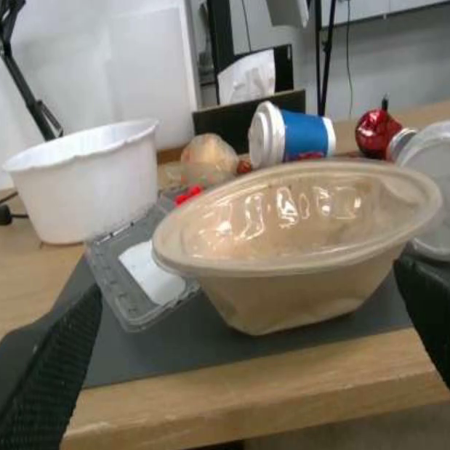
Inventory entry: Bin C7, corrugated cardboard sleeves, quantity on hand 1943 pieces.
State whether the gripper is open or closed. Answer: Open
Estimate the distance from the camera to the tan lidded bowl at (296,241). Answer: around 0.326 meters
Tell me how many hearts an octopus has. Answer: An octopus has three hearts.
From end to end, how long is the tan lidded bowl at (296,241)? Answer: around 0.177 meters
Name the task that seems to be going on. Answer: Sorting or clearing food containers
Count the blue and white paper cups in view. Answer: One
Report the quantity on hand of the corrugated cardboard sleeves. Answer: There are 1943 pieces of corrugated cardboard sleeves on hand.
